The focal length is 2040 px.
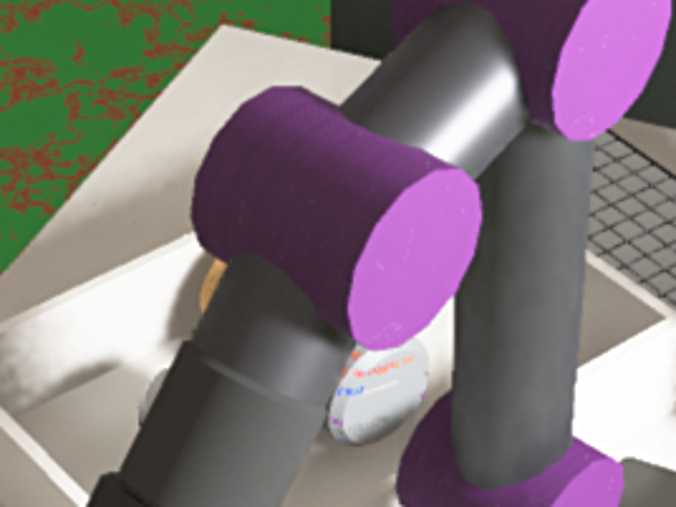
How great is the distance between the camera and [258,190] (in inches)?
31.16

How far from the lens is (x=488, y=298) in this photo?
0.92 meters

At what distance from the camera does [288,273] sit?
788mm

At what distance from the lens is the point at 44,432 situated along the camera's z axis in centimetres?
127.9

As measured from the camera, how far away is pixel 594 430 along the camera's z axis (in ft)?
4.10

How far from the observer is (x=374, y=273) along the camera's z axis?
2.543ft

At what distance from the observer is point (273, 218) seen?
786 millimetres

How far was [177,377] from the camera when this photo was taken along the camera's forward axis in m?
0.80

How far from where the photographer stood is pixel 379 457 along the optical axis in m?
1.26
